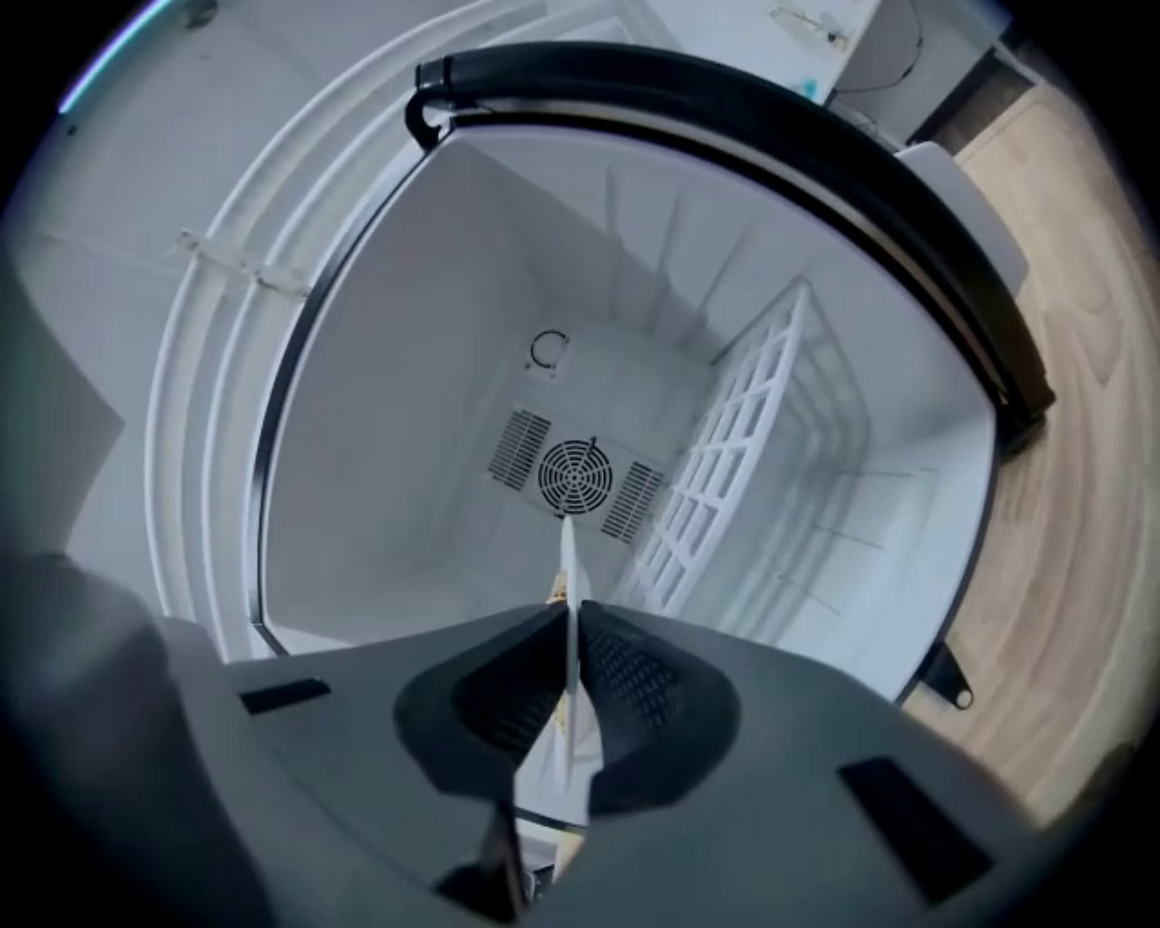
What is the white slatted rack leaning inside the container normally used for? Holding or separating stored items
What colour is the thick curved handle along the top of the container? The handle is black.
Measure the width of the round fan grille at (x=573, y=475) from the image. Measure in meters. 0.083 metres
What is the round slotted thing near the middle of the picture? It is a round vent grille, like a fan cover.
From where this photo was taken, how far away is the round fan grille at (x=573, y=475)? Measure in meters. 0.303 metres
